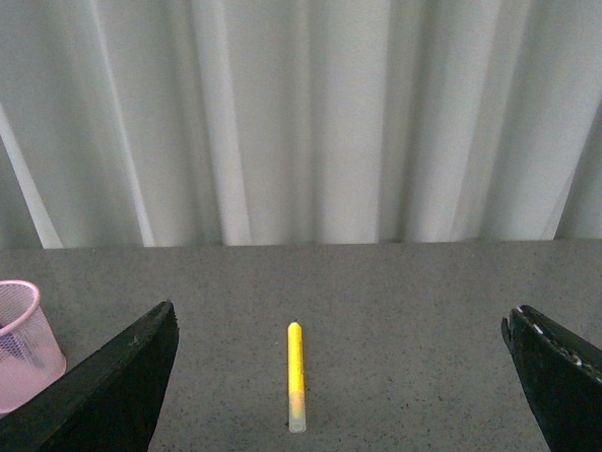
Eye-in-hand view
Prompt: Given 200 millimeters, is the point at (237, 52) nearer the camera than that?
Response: no

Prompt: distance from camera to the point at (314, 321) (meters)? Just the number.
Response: 0.492

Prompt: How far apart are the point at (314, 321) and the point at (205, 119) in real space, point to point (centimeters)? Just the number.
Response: 32.2

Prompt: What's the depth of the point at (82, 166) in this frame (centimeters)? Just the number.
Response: 61.4

